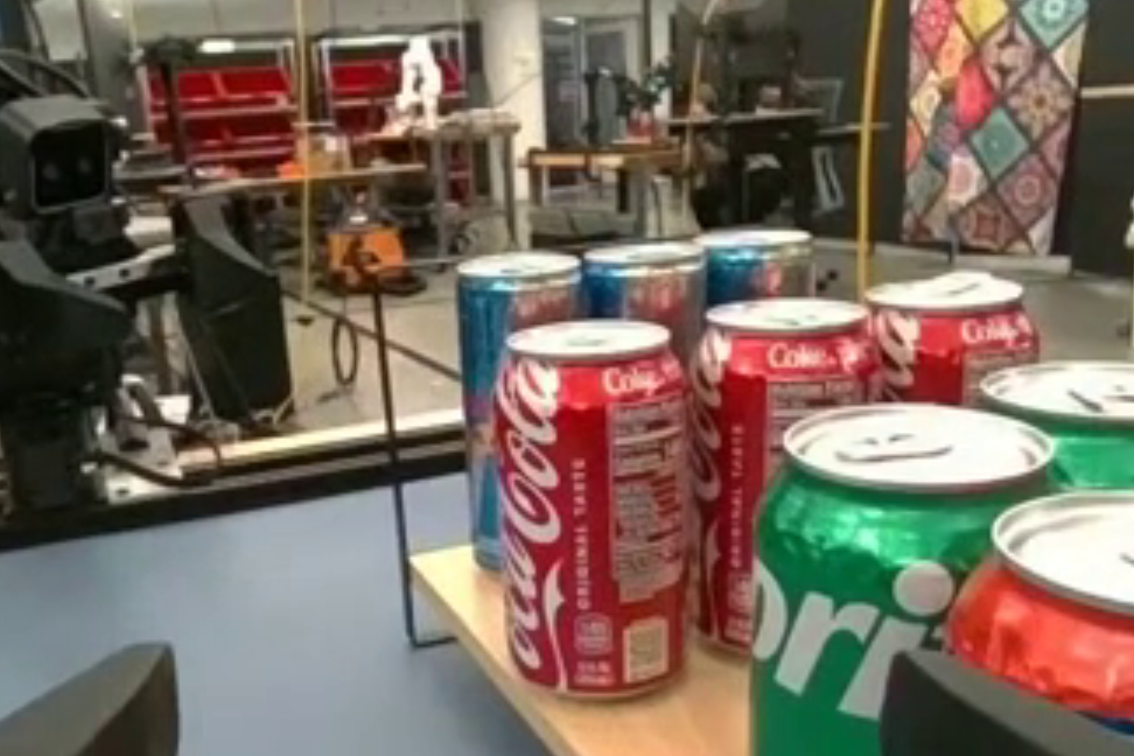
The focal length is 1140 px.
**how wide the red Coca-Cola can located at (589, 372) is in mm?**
60

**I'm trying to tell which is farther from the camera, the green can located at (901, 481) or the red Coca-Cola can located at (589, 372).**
red Coca-Cola can

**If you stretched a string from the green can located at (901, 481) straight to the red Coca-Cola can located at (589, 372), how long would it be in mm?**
152

